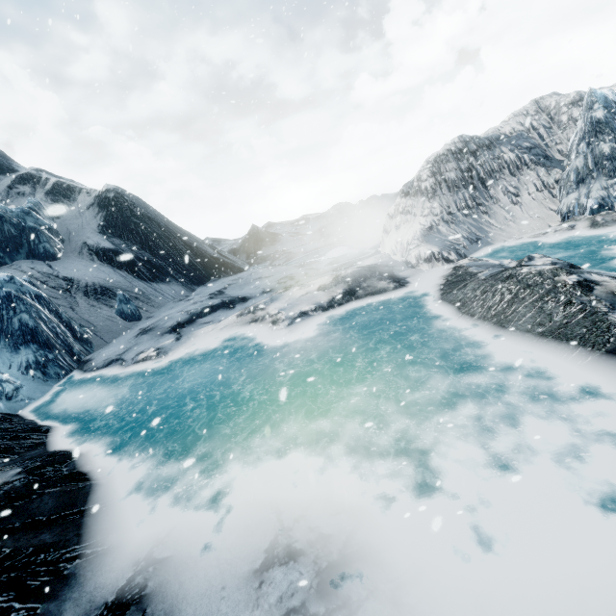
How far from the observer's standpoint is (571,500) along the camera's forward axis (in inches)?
146

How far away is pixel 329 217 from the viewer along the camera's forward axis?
53094 millimetres

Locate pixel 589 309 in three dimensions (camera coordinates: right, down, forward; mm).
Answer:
(5702, 29, 6238)

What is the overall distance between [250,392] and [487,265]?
9.30 metres

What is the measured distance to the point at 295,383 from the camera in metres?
8.14

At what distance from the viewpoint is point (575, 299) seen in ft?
21.7

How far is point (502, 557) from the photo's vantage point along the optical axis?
3.39 metres

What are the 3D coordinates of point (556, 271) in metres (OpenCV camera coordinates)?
(5.98, -0.87, 7.40)

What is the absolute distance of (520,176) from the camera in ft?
52.4

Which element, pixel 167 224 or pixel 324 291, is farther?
pixel 167 224

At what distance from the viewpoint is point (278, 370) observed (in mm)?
9156

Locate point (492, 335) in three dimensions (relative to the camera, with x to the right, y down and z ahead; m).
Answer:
(4.30, 0.64, 7.19)

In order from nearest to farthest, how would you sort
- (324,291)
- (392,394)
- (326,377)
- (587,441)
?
1. (587,441)
2. (392,394)
3. (326,377)
4. (324,291)

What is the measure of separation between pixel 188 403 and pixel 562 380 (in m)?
8.84

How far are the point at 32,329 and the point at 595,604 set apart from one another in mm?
19959

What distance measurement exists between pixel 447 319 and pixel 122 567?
8562mm

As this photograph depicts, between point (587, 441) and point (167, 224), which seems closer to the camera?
point (587, 441)

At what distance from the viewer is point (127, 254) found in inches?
939

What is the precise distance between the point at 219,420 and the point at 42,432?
5.80m

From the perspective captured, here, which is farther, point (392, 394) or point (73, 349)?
point (73, 349)

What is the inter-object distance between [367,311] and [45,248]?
2328 cm

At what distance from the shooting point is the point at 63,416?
1062 centimetres

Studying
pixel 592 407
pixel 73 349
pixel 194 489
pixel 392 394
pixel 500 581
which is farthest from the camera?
pixel 73 349
